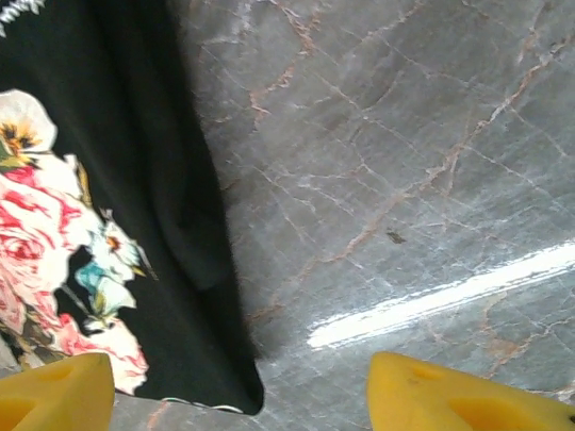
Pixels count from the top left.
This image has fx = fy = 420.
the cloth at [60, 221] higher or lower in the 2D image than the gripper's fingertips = higher
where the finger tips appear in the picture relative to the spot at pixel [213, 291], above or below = below
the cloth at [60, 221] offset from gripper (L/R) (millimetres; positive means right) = -83
